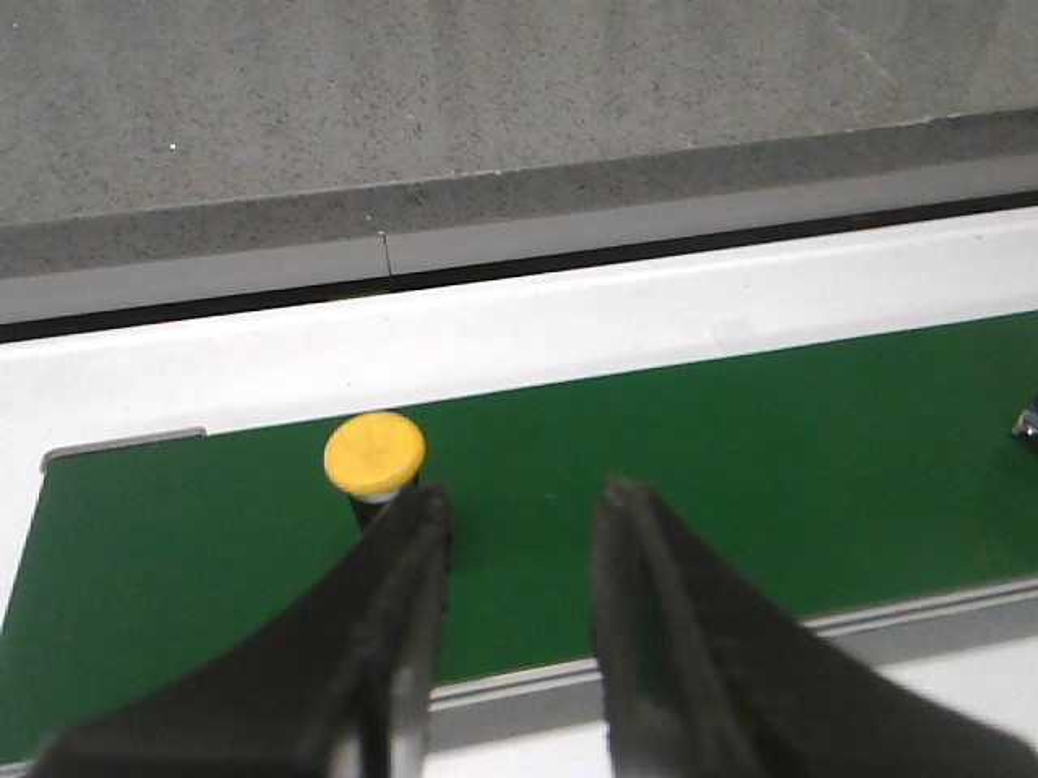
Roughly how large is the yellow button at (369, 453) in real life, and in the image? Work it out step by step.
True span ≈ 3.8 cm
Opposite edges: (325, 453), (424, 453)
Span in pixels = 424 - 325 = 99 px
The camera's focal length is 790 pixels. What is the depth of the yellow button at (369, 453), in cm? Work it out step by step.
Depth = focal length * true span / span in pixels = 790 * 3.8 / 99 = 30.3 cm
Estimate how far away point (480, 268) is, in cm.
58.7
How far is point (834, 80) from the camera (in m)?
0.58
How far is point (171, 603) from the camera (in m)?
0.34
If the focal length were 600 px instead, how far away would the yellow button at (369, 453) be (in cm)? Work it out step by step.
Depth = focal length * true span / span in pixels = 600 * 3.8 / 99 = 23.0 cm
